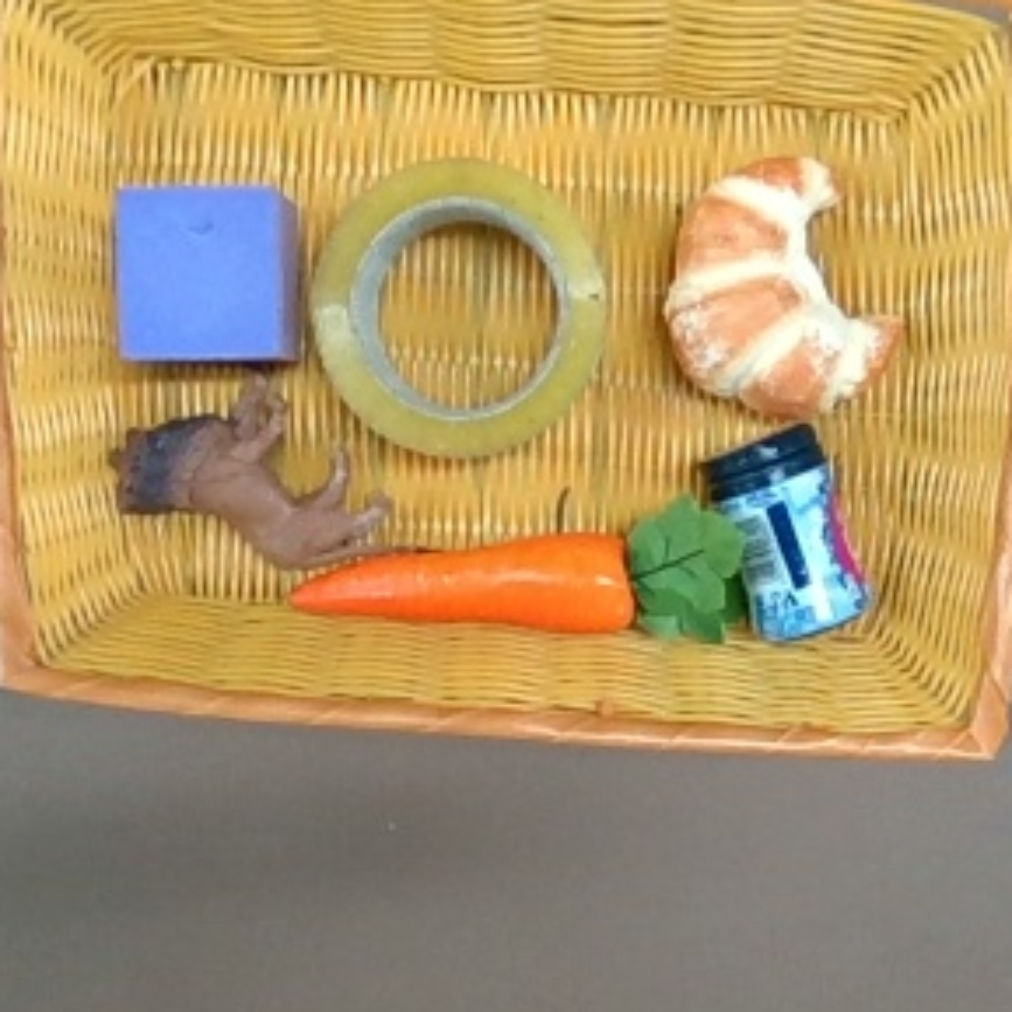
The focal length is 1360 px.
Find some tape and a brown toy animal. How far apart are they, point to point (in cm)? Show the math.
Tape: pixel (435, 194), depth: about 50.2 cm
Brown toy animal: pixel (201, 463), depth: about 53.8 cm
Offset in the image plane: about 13.5 cm
Depth offset = 53.8 - 50.2 = 3.6 cm
Straight-line distance = sqrt(offset in the image plane^2 + depth offset^2) = sqrt(13.5^2 + 3.6^2) = 14.0 cm
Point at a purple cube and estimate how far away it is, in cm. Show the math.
Location: (208, 253)
Opposite edges: (117, 274), (299, 274)
Apparent span = 299 - 117 = 182 px
Real span: about 6.6 cm
Distance from the camera = focal length * real span / apparent span = 1360 * 6.6 / 182 = 49.3 cm
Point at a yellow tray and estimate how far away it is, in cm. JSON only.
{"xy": [295, 61], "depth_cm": 52.8}
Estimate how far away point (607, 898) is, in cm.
59.2
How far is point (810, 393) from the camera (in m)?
0.517
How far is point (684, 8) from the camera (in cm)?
48.8
